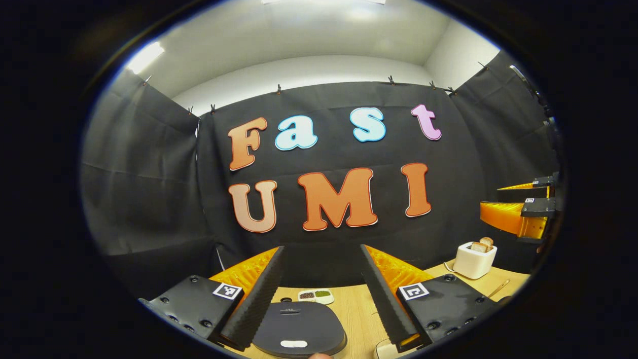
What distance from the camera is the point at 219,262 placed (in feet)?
2.623

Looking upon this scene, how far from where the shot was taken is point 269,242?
75.9 centimetres

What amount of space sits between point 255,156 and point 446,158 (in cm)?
104.0

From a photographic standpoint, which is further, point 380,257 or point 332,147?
point 332,147

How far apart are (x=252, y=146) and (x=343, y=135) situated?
0.503 metres

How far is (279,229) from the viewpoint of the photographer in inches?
29.66

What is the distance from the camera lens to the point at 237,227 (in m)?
0.850

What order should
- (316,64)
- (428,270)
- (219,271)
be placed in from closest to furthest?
(428,270), (219,271), (316,64)

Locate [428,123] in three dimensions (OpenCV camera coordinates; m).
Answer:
(0.616, -0.357, 0.712)

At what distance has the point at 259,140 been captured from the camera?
2.797 ft

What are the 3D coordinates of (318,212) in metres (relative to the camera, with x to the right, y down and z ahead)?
(-0.001, 0.169, 0.724)

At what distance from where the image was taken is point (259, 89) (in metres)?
0.998

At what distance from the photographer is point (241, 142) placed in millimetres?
867

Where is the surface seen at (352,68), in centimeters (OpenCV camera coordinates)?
(26.9, -102.0, 99.7)

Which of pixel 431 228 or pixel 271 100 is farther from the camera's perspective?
pixel 271 100

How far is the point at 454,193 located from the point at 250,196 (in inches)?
42.63

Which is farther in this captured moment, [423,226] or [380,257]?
[423,226]

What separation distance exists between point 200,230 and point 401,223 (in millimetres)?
1124

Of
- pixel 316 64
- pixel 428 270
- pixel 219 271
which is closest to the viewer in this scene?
pixel 428 270

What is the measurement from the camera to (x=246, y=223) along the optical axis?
0.792m

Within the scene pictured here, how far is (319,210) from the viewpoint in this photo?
725mm

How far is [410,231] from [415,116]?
0.709m

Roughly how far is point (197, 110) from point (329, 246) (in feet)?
5.276
